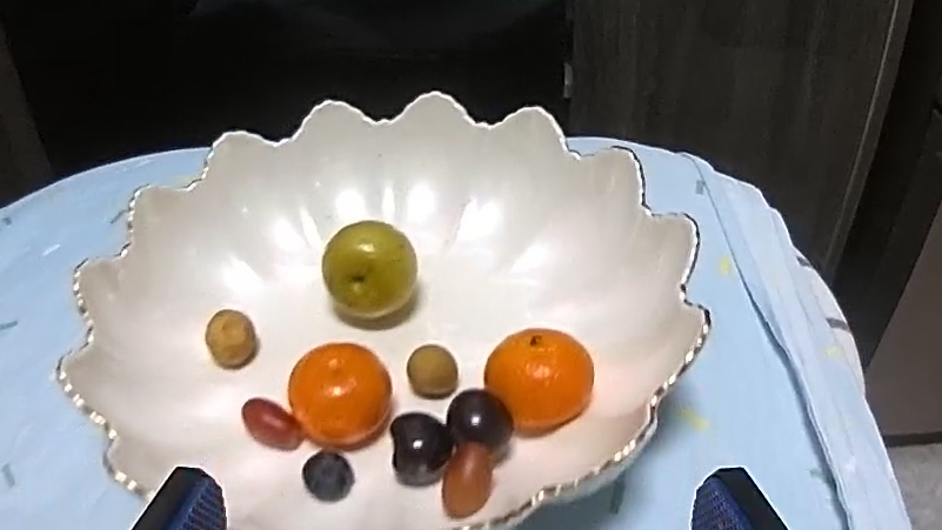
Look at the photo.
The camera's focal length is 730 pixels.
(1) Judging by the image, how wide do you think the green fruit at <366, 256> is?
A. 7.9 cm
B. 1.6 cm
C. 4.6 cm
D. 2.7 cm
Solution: C
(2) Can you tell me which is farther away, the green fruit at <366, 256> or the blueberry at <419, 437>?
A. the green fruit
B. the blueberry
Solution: A
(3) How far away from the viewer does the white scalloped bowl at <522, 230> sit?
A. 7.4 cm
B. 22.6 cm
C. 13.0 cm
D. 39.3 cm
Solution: D
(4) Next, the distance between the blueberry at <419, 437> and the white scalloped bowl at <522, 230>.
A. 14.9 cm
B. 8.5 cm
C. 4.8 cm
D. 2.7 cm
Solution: A
